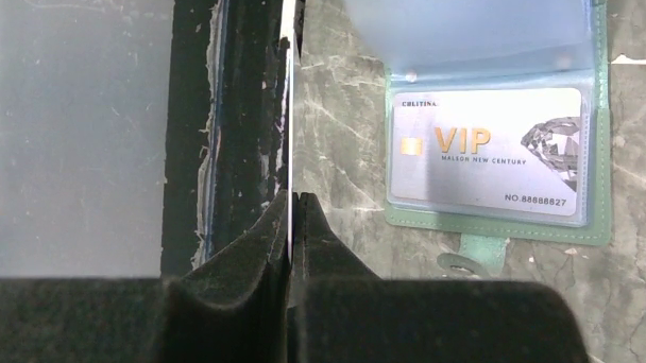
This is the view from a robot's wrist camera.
What would you say the width of the pale credit card is in millimetres? Digits only.

55

need distance the card holder at (486, 38) to the pale credit card at (486, 144)
Measure in millimetres. Digits only.

50

How long is it, the pale credit card in millimetres? Digits only.

87

